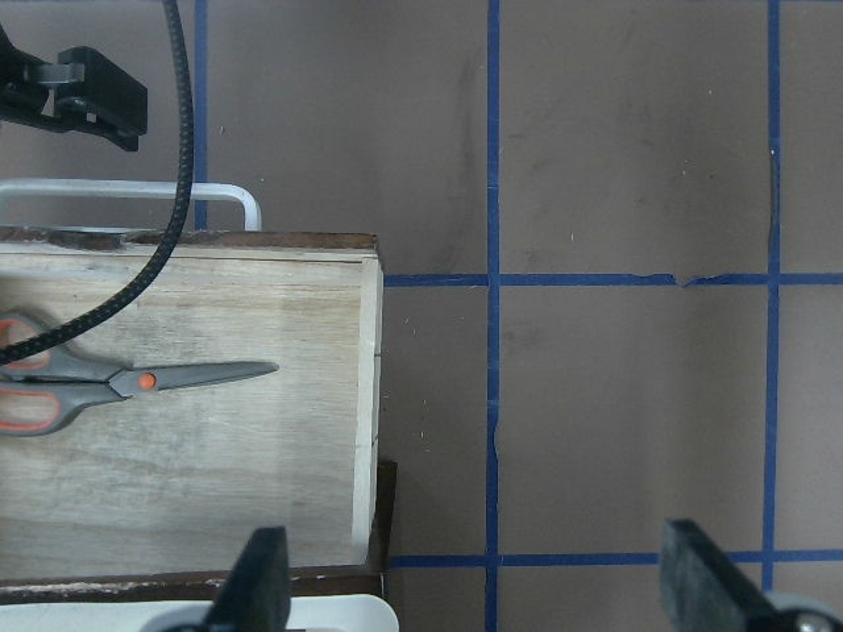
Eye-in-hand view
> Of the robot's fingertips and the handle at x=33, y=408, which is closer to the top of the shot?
the handle at x=33, y=408
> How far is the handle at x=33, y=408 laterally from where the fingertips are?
26.3 centimeters left
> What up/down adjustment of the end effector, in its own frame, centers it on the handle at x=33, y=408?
2.4 centimeters down
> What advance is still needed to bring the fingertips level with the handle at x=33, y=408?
~22.4 centimeters
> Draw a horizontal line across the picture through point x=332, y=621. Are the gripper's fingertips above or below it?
above
